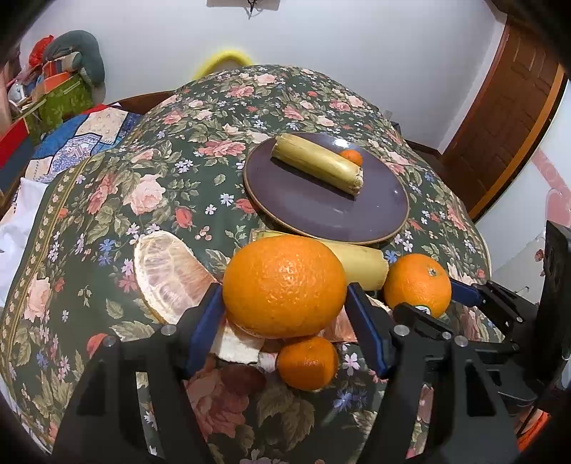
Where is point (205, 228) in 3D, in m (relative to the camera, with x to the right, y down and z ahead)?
(-0.070, -0.002, 0.181)

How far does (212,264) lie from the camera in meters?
0.164

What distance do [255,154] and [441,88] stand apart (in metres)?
2.058

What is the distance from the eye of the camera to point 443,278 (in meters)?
0.140

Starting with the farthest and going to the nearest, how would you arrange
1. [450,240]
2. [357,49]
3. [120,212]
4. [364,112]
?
[357,49] → [364,112] → [450,240] → [120,212]

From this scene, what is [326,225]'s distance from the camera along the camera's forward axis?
0.211 meters

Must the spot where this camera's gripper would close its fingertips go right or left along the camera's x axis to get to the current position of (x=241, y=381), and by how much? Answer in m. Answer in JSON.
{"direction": "left", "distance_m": 0.027}

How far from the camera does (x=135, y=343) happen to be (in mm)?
61

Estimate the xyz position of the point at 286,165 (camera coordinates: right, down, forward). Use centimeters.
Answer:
(0.0, -7.9, 25.7)

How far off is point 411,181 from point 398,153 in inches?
4.49

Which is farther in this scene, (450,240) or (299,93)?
(299,93)

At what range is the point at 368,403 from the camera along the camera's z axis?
0.356ft

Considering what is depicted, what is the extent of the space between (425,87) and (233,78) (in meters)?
1.722

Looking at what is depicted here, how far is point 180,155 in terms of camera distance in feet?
0.763

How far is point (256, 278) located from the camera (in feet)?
0.311

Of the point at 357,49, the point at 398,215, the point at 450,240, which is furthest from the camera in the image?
the point at 357,49

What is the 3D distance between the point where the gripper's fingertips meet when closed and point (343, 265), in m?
0.051

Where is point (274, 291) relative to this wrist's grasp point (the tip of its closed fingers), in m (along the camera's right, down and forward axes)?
(-0.005, -0.009, -0.038)

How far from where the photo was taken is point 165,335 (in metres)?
0.067

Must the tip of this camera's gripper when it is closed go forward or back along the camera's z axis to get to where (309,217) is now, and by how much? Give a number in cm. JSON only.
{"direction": "forward", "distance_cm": 8.2}

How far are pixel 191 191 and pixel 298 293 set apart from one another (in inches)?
6.33

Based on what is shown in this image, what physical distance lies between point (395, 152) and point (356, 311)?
40.5 cm

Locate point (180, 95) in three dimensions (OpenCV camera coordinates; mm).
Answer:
(-276, -352, 444)

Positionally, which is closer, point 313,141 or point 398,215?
point 398,215

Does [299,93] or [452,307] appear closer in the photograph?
[452,307]

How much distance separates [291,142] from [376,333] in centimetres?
21.9

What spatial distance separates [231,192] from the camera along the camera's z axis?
20.8 cm
